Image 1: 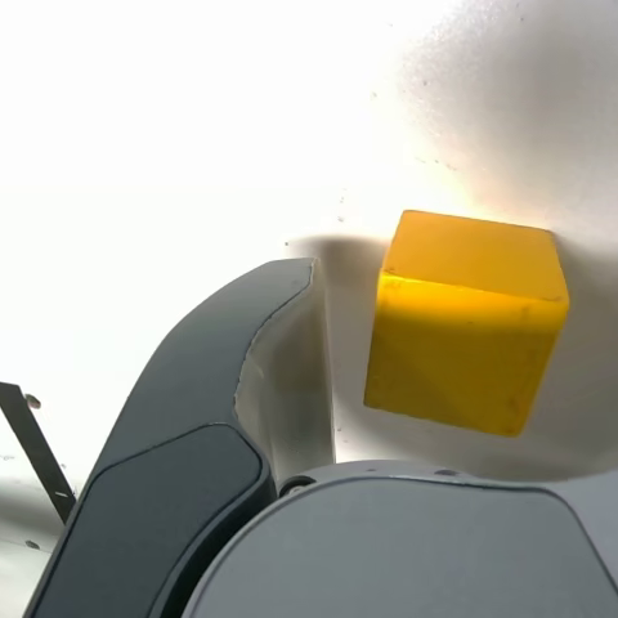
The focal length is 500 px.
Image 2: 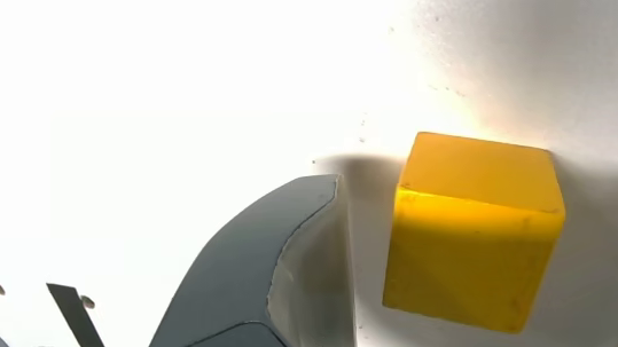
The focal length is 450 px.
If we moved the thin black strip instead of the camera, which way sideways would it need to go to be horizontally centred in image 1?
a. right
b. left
a. right
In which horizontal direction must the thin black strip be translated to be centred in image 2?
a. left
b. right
b. right
